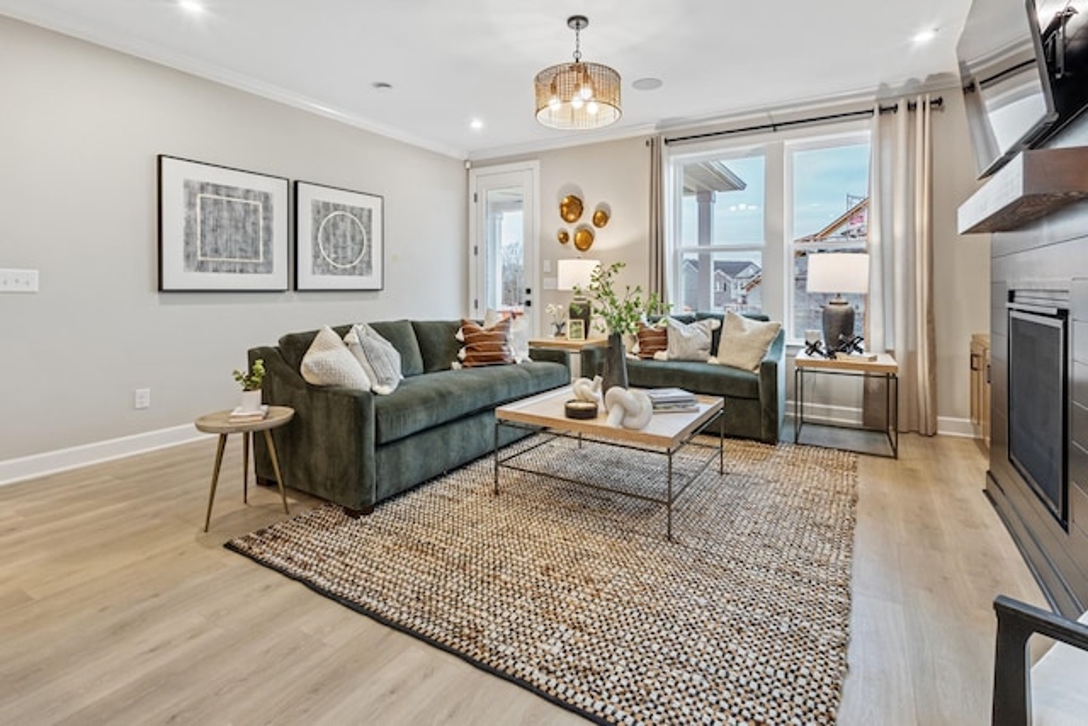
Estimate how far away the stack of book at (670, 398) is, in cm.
282.2
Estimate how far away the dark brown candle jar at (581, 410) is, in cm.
266.2
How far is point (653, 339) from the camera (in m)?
4.539
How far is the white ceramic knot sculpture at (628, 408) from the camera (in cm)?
251.6
